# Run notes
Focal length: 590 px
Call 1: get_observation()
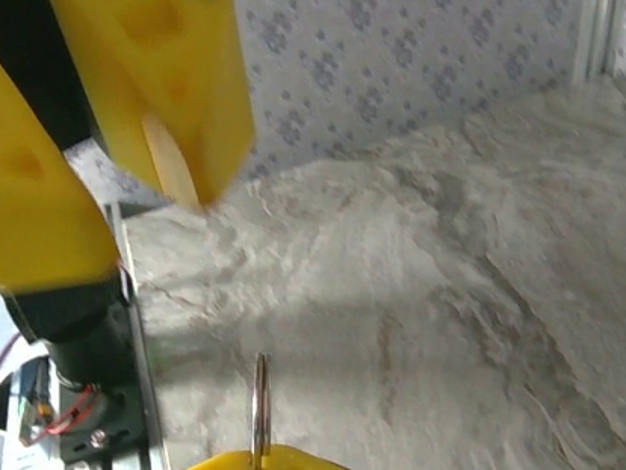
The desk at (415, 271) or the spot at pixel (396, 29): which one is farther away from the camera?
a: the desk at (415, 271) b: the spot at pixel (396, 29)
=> b
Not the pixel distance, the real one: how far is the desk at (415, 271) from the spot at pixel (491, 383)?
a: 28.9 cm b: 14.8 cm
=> b
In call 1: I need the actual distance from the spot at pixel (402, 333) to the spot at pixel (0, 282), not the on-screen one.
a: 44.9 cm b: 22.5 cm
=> a
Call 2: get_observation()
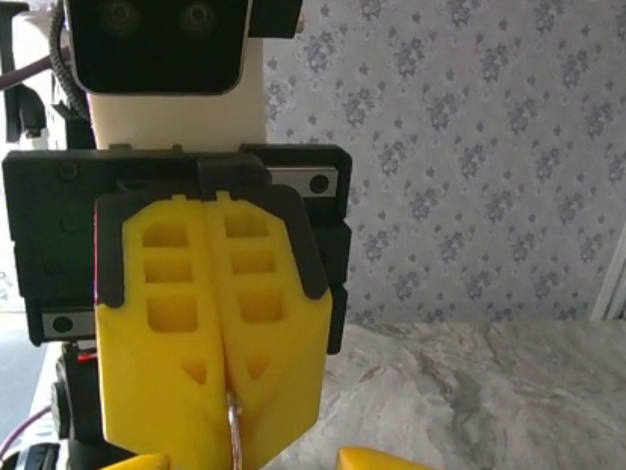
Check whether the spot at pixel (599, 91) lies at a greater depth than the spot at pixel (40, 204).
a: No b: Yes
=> b
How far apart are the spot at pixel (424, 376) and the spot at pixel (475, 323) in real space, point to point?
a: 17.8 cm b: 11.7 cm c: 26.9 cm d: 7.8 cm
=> a
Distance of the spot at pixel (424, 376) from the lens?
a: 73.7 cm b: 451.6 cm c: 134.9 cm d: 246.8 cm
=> a
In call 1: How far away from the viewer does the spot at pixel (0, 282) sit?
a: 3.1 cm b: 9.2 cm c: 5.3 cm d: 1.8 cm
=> b
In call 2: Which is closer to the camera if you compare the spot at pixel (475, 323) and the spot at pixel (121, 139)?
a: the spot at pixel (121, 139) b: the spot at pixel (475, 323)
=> a
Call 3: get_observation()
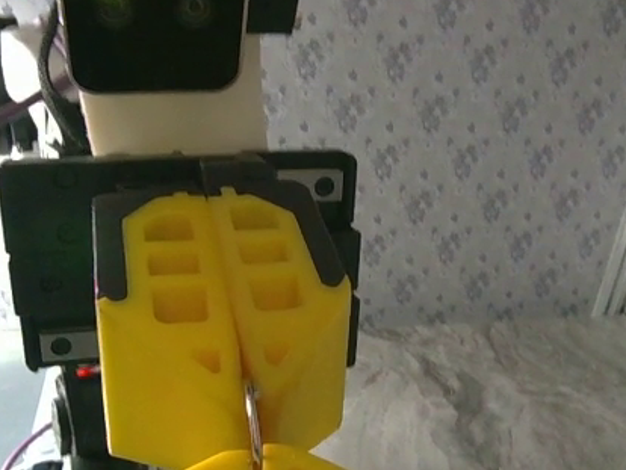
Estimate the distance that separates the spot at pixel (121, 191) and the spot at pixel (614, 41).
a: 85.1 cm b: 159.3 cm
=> a
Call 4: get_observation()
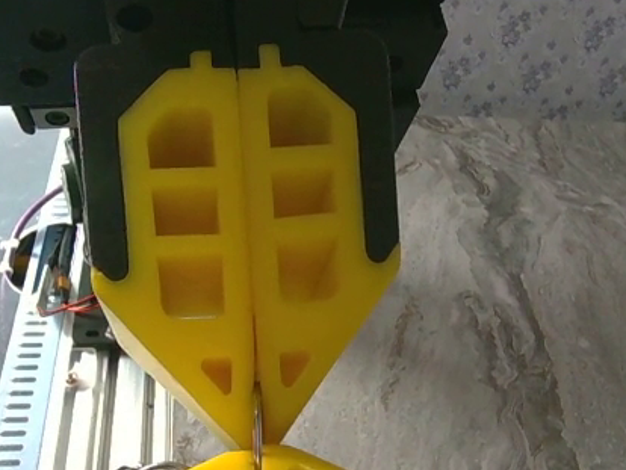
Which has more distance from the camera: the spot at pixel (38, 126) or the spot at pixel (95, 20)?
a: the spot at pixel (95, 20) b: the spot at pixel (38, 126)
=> b
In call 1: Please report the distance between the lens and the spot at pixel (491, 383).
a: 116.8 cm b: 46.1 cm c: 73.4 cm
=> b
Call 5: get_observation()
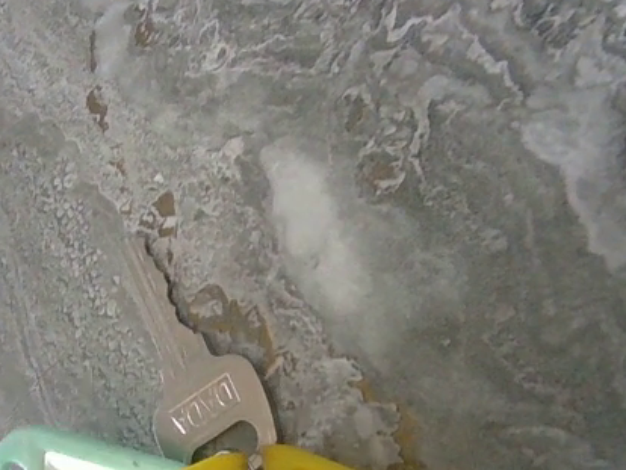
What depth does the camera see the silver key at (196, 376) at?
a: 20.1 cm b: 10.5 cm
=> b
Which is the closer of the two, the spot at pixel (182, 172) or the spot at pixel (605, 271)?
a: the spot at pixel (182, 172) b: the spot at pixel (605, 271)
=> b
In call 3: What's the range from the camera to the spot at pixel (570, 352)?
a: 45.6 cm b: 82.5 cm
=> b
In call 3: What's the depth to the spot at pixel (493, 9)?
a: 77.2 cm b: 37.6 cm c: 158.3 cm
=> a
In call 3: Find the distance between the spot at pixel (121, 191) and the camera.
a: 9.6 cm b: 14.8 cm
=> b
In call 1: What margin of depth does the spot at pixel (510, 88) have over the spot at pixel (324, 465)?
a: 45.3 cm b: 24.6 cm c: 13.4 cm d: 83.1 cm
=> d
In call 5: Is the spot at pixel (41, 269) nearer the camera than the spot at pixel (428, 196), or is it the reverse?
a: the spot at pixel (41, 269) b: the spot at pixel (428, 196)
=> b
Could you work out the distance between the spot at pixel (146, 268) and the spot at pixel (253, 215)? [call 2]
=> 3.0 cm.
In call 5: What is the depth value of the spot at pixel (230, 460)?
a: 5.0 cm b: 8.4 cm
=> b
